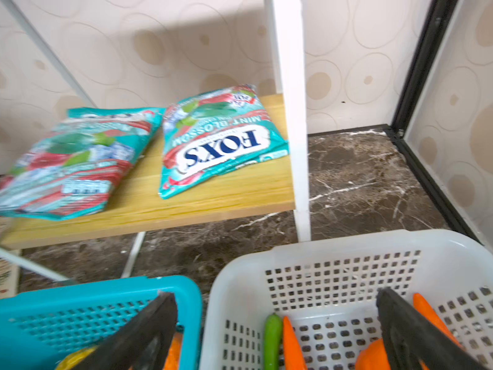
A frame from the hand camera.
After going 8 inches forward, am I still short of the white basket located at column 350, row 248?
No.

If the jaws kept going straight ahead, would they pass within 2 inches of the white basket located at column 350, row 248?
No.

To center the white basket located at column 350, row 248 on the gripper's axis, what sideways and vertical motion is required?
Right 3.0 inches; down 2.4 inches.

